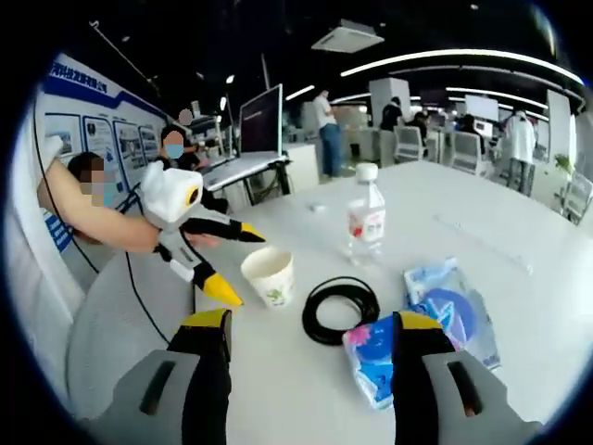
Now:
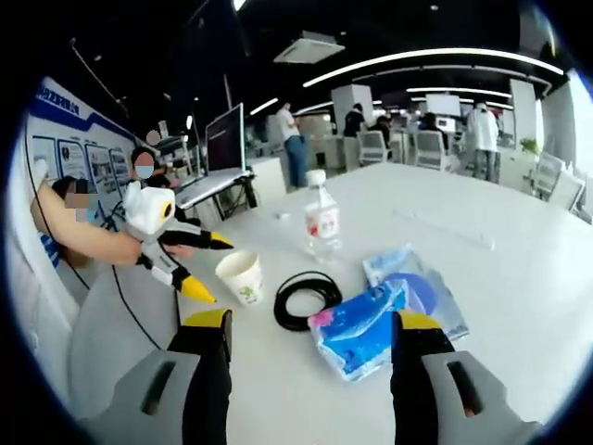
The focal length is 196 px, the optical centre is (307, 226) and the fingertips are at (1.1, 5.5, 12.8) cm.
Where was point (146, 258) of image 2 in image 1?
[165, 249]
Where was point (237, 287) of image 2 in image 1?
[265, 290]
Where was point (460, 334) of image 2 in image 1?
[492, 365]
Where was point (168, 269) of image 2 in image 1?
[189, 264]
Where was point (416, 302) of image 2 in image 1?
[460, 327]
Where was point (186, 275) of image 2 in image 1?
[210, 273]
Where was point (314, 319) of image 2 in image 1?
[350, 335]
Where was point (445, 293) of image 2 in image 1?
[484, 319]
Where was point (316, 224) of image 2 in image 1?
[361, 225]
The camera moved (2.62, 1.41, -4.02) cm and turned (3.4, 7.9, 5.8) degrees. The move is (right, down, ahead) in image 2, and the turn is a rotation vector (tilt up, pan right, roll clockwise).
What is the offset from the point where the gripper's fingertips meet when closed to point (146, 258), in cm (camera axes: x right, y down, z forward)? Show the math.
Same point in image 1: (165, 249)
Lens distortion: too large to triangulate
Estimated depth ≈ 20.5 cm
Right of the camera ≈ -22.8 cm
Down from the camera ≈ 4.5 cm
Offset = (right, down, depth) - fingertips = (-22.8, 4.5, 20.5) - (1.1, 5.5, 12.8) = (-23.9, -1.0, 7.7) cm
If I closed now, would that point be between the fingertips? no
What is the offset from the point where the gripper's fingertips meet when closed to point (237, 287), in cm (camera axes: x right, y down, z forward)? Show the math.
Same point in image 1: (265, 290)
Lens distortion: too large to triangulate
Estimated depth ≈ 27.6 cm
Right of the camera ≈ -10.7 cm
Down from the camera ≈ 9.4 cm
Offset = (right, down, depth) - fingertips = (-10.7, 9.4, 27.6) - (1.1, 5.5, 12.8) = (-11.8, 3.9, 14.8) cm
If I closed now, would that point be between the fingertips? no
